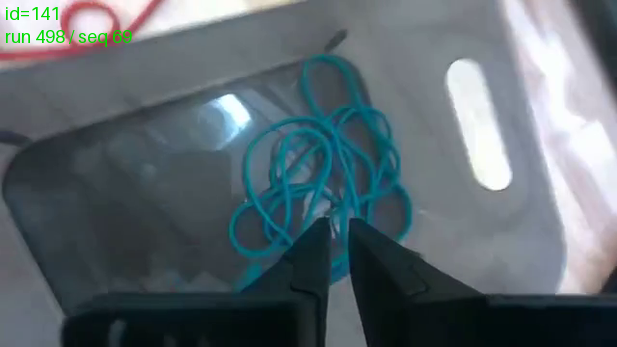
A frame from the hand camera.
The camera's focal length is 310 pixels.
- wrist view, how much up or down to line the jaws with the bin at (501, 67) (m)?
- up: 0.050 meters
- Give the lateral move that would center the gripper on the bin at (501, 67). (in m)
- right: 0.124 meters
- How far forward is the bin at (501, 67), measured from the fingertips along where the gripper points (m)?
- 0.135 meters
